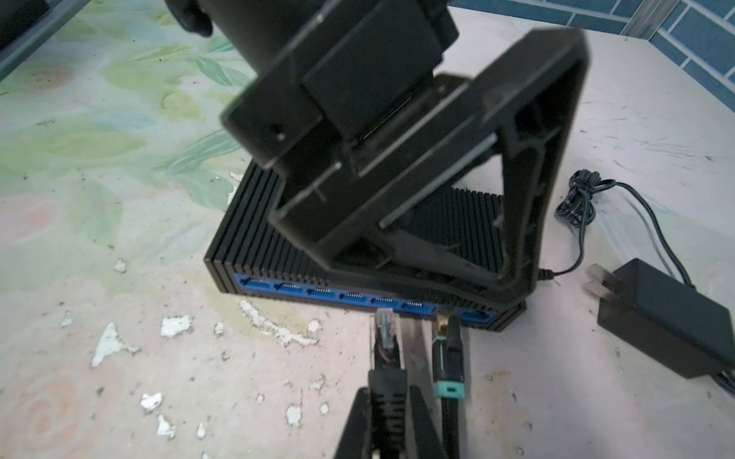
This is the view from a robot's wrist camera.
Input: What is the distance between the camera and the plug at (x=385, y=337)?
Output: It's roughly 10.2 cm from the lens.
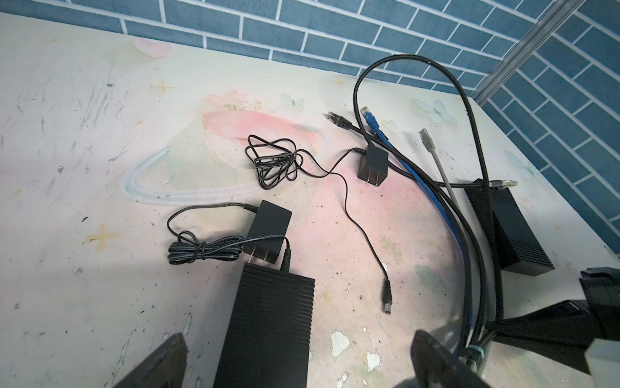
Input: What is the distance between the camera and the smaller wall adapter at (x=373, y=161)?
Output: It's roughly 33.7 cm from the lens.
